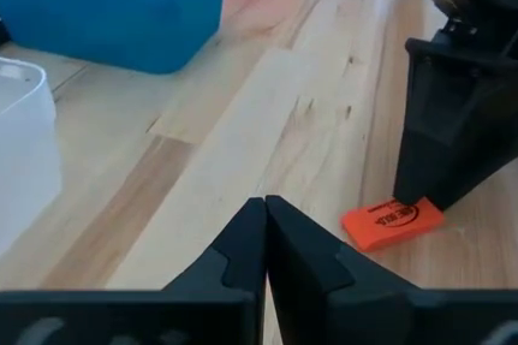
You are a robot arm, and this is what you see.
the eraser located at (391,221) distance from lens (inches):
7.6
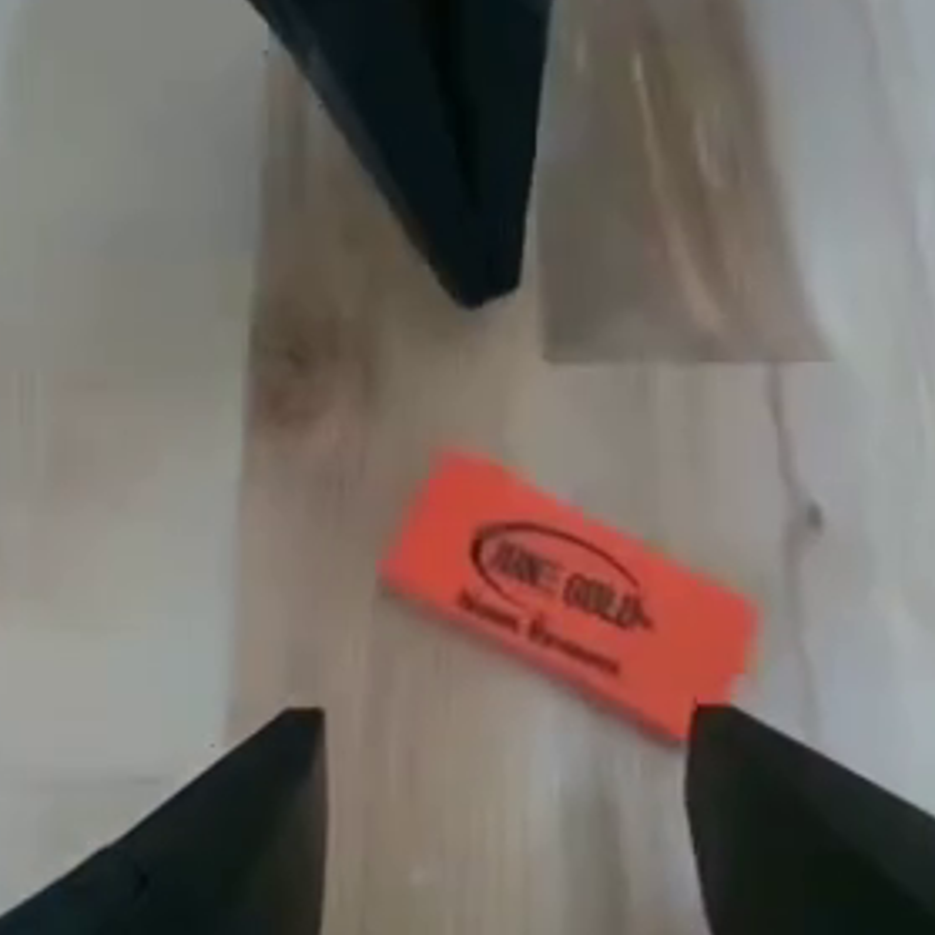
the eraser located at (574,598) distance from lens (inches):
5.5
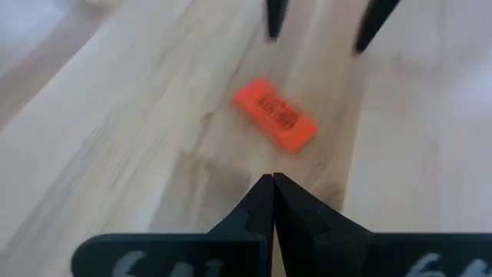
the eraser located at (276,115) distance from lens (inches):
5.3
